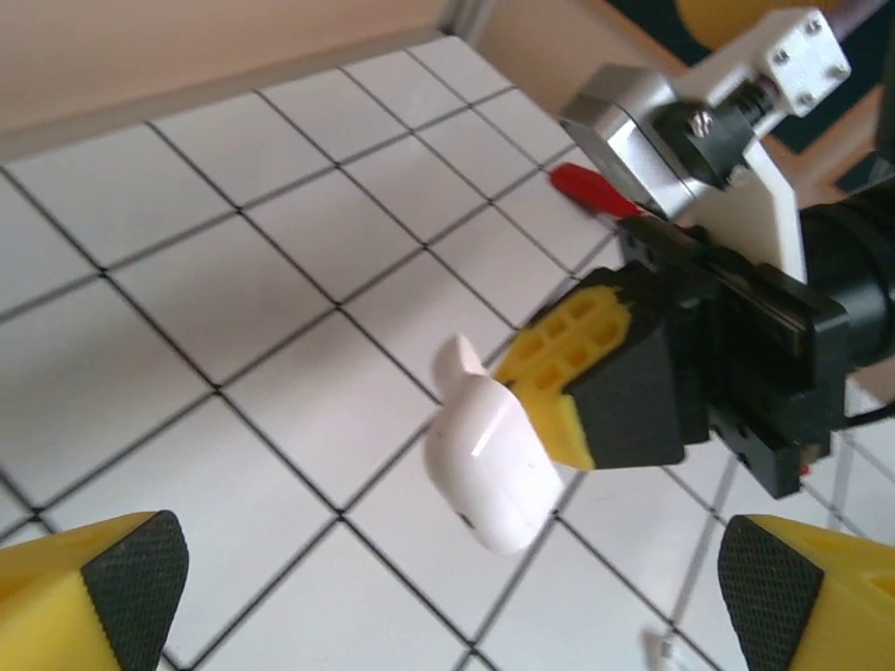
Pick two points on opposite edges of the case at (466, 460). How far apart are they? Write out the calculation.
Actual size ≈ 3.2 cm
Edges: (435, 486), (525, 413)
Size in pixels = sqrt((525 - 435)^2 + (486 - 413)^2) = 116 px
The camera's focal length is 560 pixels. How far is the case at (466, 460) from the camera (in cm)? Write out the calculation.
Distance = focal length * actual size / size in pixels = 560 * 3.2 / 116 = 15.4 cm
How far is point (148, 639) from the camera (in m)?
0.086
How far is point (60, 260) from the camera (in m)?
0.319
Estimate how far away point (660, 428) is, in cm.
18.5
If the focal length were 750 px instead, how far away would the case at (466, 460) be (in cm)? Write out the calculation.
Distance = focal length * actual size / size in pixels = 750 * 3.2 / 116 = 20.7 cm
